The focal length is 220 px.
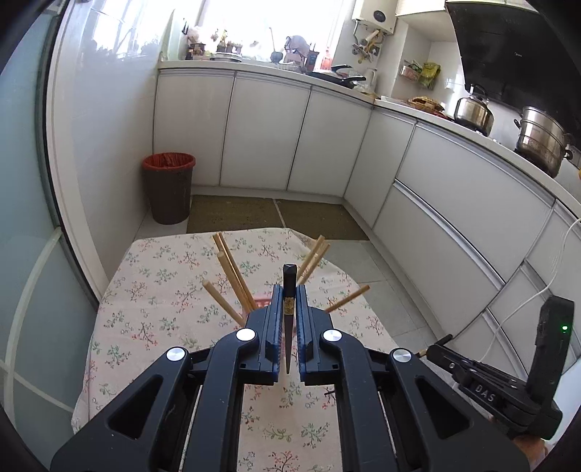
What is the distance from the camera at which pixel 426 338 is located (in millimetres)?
754

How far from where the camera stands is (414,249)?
2.937 ft

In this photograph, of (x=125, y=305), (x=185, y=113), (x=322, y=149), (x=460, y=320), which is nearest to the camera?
(x=125, y=305)

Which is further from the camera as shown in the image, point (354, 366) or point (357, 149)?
point (357, 149)

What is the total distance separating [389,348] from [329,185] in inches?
45.47

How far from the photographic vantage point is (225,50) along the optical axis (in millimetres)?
1138

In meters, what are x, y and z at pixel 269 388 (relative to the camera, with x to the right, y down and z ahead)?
(-0.036, 0.251, 0.311)

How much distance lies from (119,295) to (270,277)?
1.170 feet

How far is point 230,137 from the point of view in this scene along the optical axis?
1067mm

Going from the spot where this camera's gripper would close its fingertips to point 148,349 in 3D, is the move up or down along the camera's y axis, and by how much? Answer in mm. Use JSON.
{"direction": "down", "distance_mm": 163}

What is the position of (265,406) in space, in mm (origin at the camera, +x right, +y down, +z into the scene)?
(-40, 270, 282)

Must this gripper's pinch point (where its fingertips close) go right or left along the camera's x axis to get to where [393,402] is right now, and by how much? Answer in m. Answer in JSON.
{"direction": "right", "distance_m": 0.033}

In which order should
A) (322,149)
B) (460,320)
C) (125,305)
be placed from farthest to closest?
(322,149) → (460,320) → (125,305)

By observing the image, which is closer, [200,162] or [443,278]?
[443,278]

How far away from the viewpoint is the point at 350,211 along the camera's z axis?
1470 millimetres

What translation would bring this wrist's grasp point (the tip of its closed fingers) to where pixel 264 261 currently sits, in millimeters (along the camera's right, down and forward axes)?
(-65, 25, 427)

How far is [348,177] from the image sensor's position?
1403mm

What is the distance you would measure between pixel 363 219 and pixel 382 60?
137.0cm

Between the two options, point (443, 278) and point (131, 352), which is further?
point (443, 278)

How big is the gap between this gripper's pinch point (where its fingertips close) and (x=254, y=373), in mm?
69

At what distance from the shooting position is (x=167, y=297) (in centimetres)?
40.4

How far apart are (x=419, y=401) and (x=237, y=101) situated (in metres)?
1.21

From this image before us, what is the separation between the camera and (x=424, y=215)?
84.1cm

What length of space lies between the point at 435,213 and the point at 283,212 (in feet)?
2.72

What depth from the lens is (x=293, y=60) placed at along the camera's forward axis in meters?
1.24

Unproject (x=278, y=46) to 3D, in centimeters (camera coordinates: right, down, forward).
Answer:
(-9.5, -144.4, 123.0)

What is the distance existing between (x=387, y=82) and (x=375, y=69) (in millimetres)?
171
